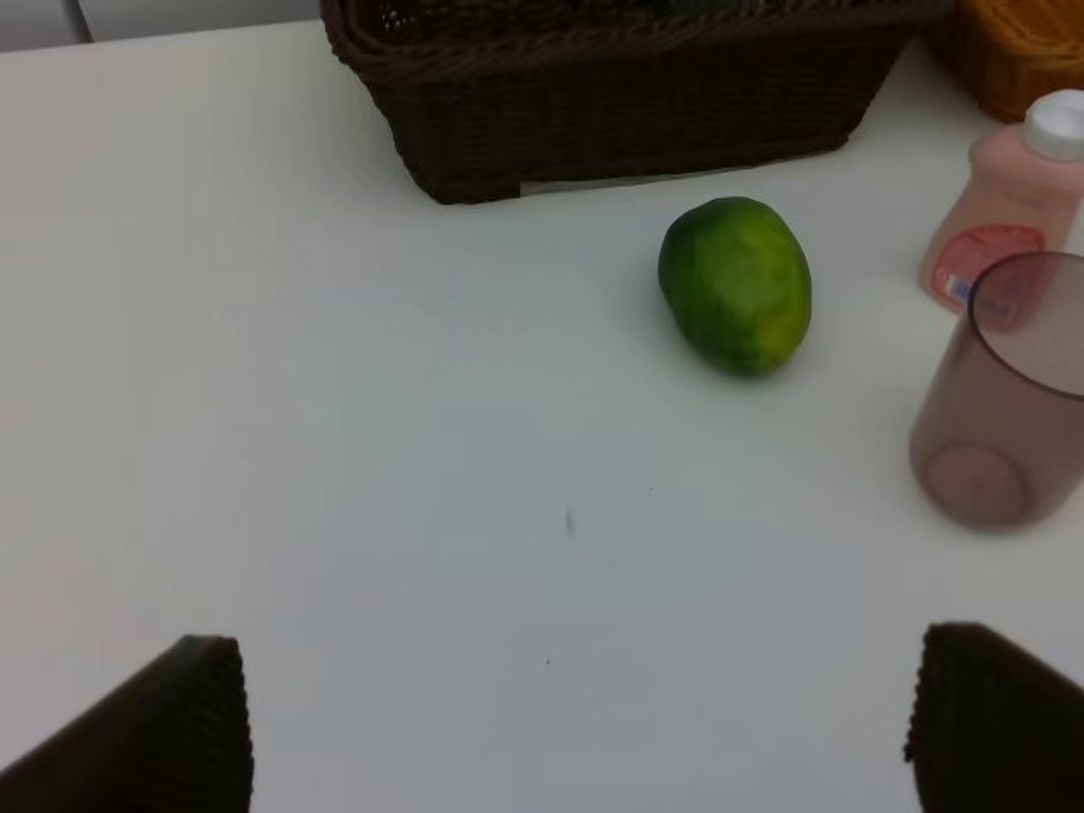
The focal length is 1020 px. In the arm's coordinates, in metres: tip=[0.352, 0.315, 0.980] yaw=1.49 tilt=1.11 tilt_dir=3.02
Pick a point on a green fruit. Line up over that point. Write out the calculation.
Green fruit: pixel (737, 283)
Going straight down, the gripper lands: below the image
Error right in the image ≈ 0.093 m
Error up in the image ≈ 0.268 m
Image right, in the arm's axes = (cos(yaw), sin(yaw)) = (cos(1.49), sin(1.49)) = (0.081, 0.997)
Image up, in the arm's axes = (-sin(yaw), cos(yaw)) = (-0.997, 0.081)
Move = error right × image right + error up × image up = 0.093 × (0.081, 0.997) + 0.268 × (-0.997, 0.081) = (-0.260, 0.114) m
Target = tip + move = (0.352, 0.315) + (-0.260, 0.114) = (0.092, 0.429) m
Distance to move = √((-0.260)² + 0.114²) = 0.284 m
Lined up before moving (within 0.02 m)? 0.284 ≥ 0.02, so no
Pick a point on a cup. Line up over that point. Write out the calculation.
Cup: pixel (1001, 398)
Going straight down, the gripper lands: below the image
Error right in the image ≈ 0.169 m
Error up in the image ≈ 0.181 m
Image right, in the arm's axes = (cos(yaw), sin(yaw)) = (cos(1.49), sin(1.49)) = (0.081, 0.997)
Image up, in the arm's axes = (-sin(yaw), cos(yaw)) = (-0.997, 0.081)
Move = error right × image right + error up × image up = 0.169 × (0.081, 0.997) + 0.181 × (-0.997, 0.081) = (-0.167, 0.183) m
Target = tip + move = (0.352, 0.315) + (-0.167, 0.183) = (0.185, 0.498) m
Distance to move = √((-0.167)² + 0.183²) = 0.248 m
Lined up before moving (within 0.02 m)? 0.248 ≥ 0.02, so no
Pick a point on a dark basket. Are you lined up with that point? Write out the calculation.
Dark basket: pixel (627, 85)
Going straight down, the gripper lands: below the image
Error right in the image ≈ 0.047 m
Error up in the image ≈ 0.370 m
Image right, in the arm's axes = (cos(yaw), sin(yaw)) = (cos(1.49), sin(1.49)) = (0.081, 0.997)
Image up, in the arm's axes = (-sin(yaw), cos(yaw)) = (-0.997, 0.081)
Move = error right × image right + error up × image up = 0.047 × (0.081, 0.997) + 0.370 × (-0.997, 0.081) = (-0.365, 0.077) m
Target = tip + move = (0.352, 0.315) + (-0.365, 0.077) = (-0.013, 0.392) m
Distance to move = √((-0.365)² + 0.077²) = 0.373 m
Lined up (within 0.02 m)? 0.373 ≥ 0.02, so no
